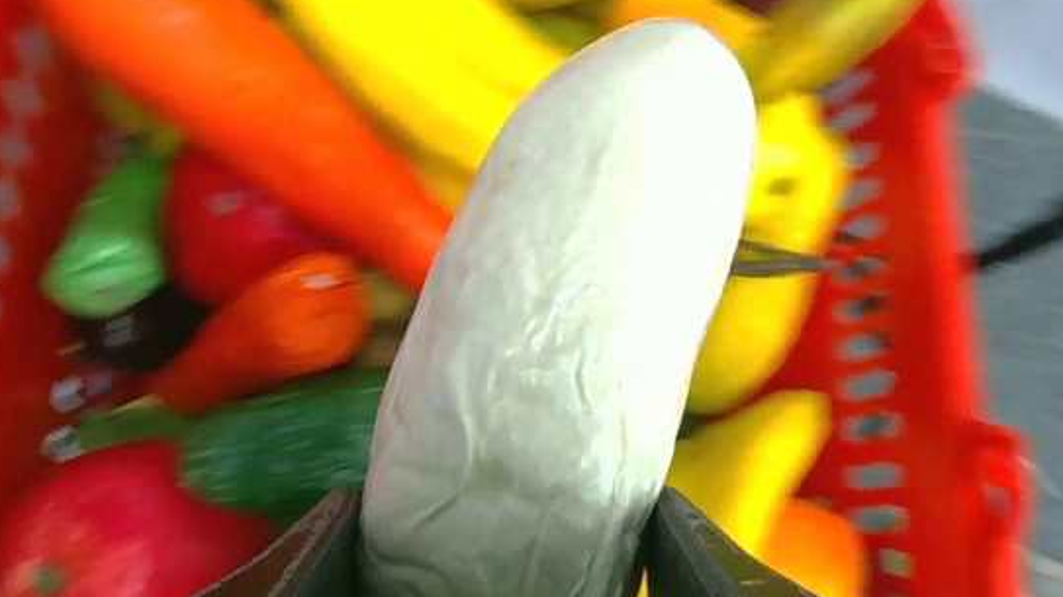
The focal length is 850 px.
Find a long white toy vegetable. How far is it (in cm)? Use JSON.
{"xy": [529, 417], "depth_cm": 12.0}
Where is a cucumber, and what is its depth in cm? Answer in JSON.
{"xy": [275, 451], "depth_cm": 23.7}
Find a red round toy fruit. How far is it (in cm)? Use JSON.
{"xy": [120, 545], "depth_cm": 22.6}
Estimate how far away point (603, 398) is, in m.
0.121
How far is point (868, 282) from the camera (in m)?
0.317
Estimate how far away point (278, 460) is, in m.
0.238
